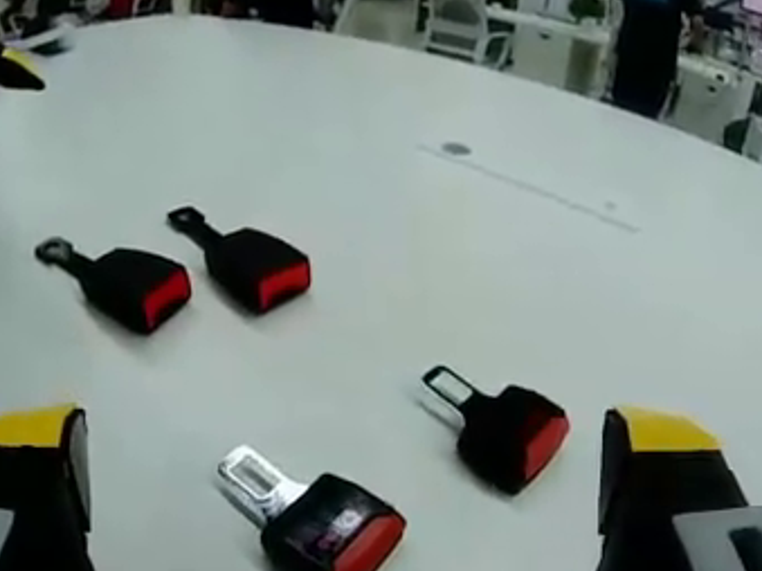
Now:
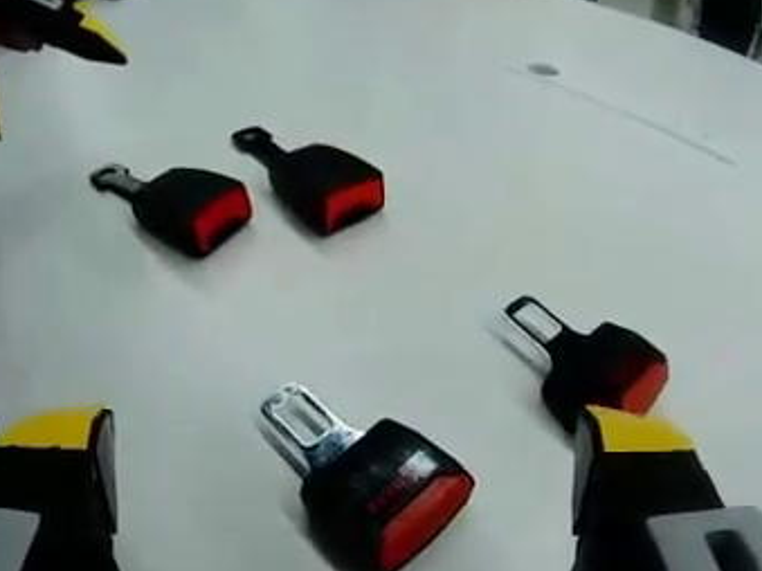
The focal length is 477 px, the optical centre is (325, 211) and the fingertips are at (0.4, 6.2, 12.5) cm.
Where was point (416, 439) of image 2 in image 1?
[354, 488]
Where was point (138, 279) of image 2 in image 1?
[88, 352]
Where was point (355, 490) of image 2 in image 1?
[306, 532]
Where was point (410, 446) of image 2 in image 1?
[349, 494]
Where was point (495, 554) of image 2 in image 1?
out of view
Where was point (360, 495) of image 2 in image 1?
[311, 536]
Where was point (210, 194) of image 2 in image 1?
[155, 276]
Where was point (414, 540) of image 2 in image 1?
out of view
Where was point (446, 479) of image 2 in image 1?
[382, 519]
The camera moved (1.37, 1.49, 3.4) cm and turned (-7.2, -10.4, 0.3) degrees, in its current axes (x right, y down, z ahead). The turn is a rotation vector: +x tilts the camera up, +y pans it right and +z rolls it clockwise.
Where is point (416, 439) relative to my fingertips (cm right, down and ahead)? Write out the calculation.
Match in image 1: (354, 488)
Lens distortion: too large to triangulate
Depth by eye ≈ 15.9 cm
Right of the camera ≈ 3.4 cm
Down from the camera ≈ 8.4 cm
Offset = (right, down, depth) - fingertips = (3.4, 8.4, 15.9) - (0.4, 6.2, 12.5) = (3.0, 2.2, 3.4) cm
Between the fingers? no
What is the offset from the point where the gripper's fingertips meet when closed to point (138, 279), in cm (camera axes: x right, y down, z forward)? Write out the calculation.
Match in image 1: (88, 352)
Lens distortion: too large to triangulate
Depth by eye ≈ 27.8 cm
Right of the camera ≈ -11.7 cm
Down from the camera ≈ 4.3 cm
Offset = (right, down, depth) - fingertips = (-11.7, 4.3, 27.8) - (0.4, 6.2, 12.5) = (-12.1, -1.9, 15.3) cm
Between the fingers? no
